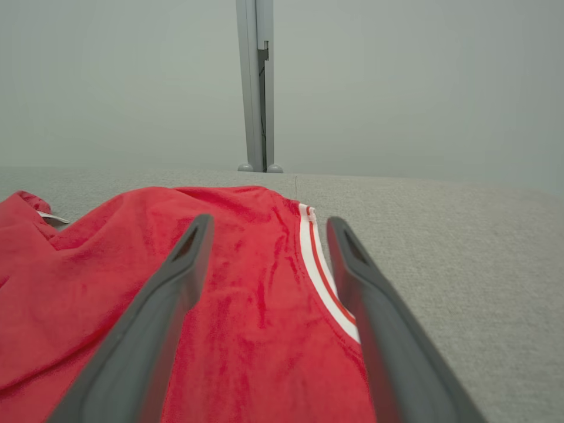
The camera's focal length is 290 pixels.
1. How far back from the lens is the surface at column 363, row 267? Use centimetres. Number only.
8.3
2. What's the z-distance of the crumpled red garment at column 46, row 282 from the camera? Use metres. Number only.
0.163
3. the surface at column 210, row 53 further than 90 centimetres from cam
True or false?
False
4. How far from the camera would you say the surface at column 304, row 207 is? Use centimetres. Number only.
26.3
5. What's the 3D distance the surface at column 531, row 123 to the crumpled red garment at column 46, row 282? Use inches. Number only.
30.6
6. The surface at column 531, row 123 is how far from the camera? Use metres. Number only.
0.559
